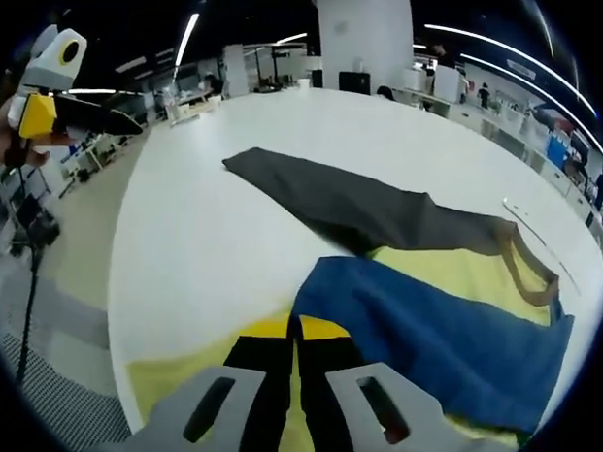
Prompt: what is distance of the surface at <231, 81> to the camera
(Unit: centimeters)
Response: Estimated at 502.7 centimeters.

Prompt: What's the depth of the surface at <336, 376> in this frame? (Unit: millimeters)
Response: The surface at <336, 376> sits about 56 millimeters away.

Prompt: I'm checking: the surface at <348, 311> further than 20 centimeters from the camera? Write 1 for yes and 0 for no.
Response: 0

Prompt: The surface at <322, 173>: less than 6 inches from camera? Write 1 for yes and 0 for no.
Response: 0

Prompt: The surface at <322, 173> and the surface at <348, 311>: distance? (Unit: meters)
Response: Looks like 0.212 meters.

